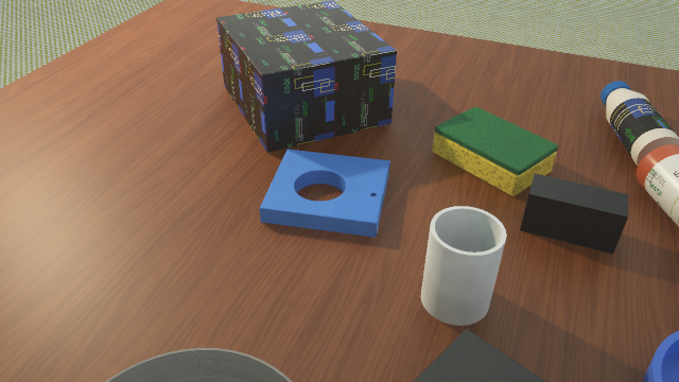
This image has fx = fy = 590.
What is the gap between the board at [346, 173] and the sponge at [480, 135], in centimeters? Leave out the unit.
5.8
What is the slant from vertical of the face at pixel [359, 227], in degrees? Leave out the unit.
0
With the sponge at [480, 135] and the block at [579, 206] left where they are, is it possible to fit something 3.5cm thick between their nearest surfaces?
No
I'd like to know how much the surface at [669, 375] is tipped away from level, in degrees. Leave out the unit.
0
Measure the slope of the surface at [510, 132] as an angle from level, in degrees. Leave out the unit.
0
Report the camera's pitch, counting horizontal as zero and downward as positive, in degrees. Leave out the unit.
37
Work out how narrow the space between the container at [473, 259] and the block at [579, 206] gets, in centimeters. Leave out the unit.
7.7
